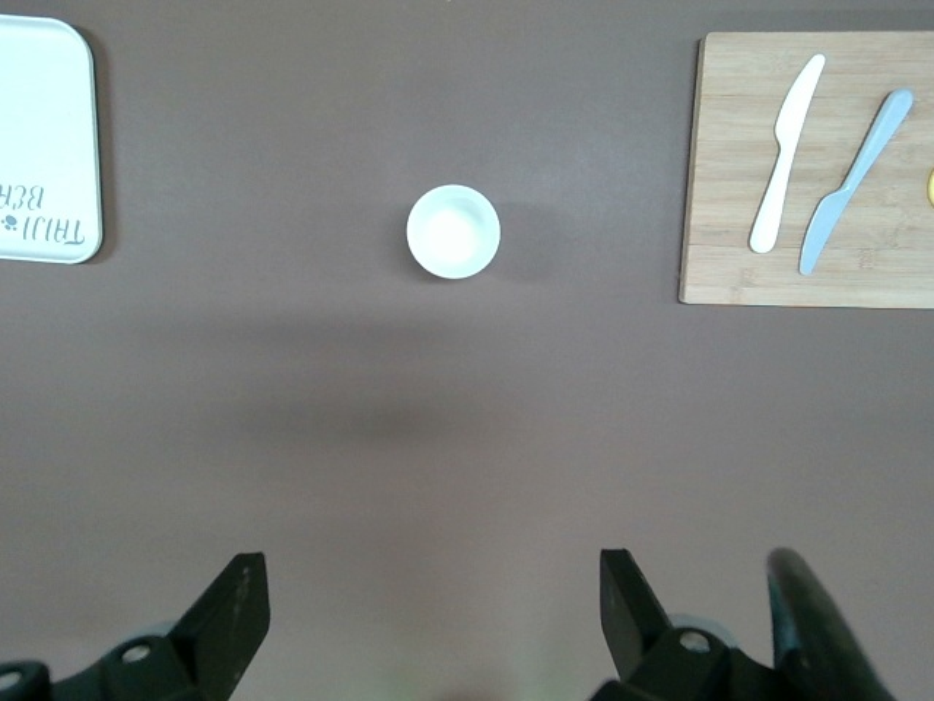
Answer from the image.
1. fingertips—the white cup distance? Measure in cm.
35.1 centimeters
